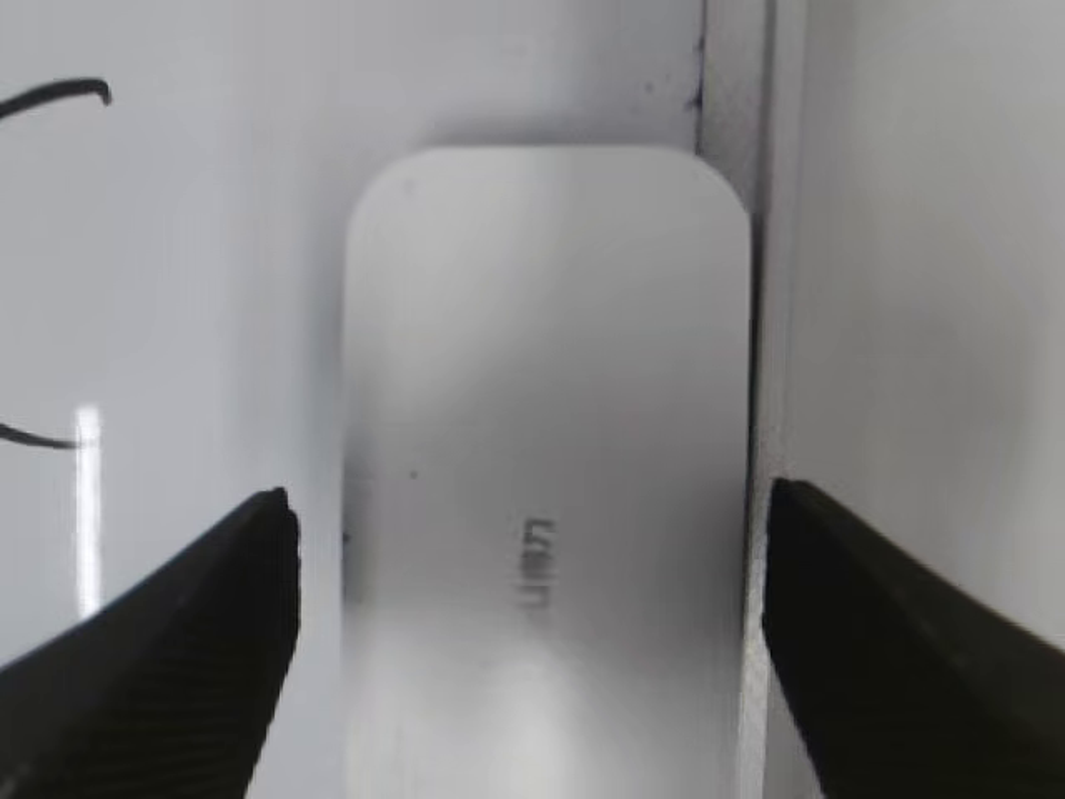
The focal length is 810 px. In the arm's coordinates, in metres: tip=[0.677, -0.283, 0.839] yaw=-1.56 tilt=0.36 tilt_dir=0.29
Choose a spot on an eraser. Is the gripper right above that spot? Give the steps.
Eraser: pixel (541, 416)
Where the gripper would land: (545, 484)
Gap right in the image ≈ 0.002 m
Gap up in the image ≈ 0.018 m
Image right, in the arm's axes = (cos(yaw), sin(yaw)) = (cos(-1.56), sin(-1.56)) = (0.011, -1.000)
Image up, in the arm's axes = (-sin(yaw), cos(yaw)) = (1.000, 0.011)
Move = gap right × image right + gap up × image up = 0.002 × (0.011, -1.000) + 0.018 × (1.000, 0.011) = (0.018, -0.002) m
Target = tip + move = (0.677, -0.283) + (0.018, -0.002) = (0.695, -0.285) m
Length of the move = √(0.018² + (-0.002)²) = 0.018 m
Lined up (within 0.02 m)? 0.018 < 0.02, so yes
